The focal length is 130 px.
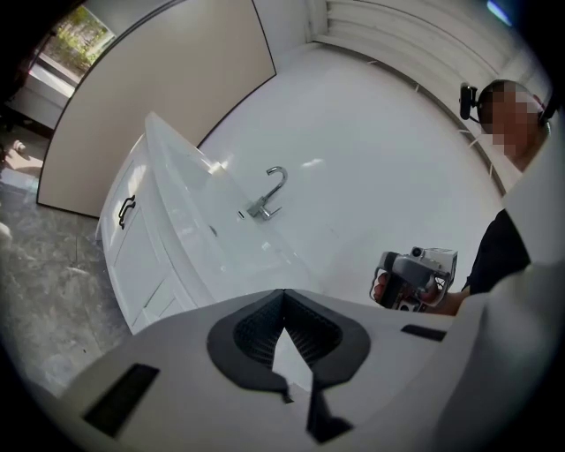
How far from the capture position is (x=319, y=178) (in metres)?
0.672

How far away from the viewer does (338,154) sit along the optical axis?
0.669 m

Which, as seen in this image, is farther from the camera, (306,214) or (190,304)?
(306,214)

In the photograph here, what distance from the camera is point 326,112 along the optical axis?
2.350 feet

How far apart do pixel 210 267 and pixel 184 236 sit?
0.068m

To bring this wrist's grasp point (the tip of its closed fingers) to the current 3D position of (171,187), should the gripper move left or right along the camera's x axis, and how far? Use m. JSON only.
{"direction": "left", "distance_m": 0.227}

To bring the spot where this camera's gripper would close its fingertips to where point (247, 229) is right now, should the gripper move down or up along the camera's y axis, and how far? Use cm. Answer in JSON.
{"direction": "up", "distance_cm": 3.7}

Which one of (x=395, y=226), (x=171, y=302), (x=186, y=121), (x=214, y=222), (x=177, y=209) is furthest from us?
(x=186, y=121)

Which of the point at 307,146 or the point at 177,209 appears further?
the point at 307,146

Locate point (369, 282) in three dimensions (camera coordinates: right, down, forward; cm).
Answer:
(43.4, 28.8, 56.6)

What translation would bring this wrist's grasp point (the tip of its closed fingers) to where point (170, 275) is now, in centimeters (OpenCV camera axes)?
(-25.7, 6.0, 12.6)

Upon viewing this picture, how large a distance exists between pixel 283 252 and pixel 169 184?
20.45 inches

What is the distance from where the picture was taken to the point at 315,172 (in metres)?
0.680

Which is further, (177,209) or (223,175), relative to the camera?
(223,175)

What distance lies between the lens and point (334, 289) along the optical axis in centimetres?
59.5

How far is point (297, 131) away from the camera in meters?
0.731

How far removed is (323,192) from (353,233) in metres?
0.258

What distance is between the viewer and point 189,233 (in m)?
0.193

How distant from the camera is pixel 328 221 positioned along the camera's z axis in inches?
25.13

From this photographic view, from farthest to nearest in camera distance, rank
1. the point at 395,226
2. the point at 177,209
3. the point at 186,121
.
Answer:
the point at 186,121, the point at 395,226, the point at 177,209

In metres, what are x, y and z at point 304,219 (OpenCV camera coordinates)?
(0.109, -0.030, 0.661)

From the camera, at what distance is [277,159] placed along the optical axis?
72.8 centimetres

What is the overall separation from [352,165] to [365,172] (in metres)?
0.078

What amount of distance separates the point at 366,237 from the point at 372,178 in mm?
318

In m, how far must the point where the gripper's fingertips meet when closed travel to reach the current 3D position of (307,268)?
0.558

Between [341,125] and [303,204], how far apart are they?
0.586 metres

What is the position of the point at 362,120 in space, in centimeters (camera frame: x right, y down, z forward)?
(52.8, -69.4, 66.6)
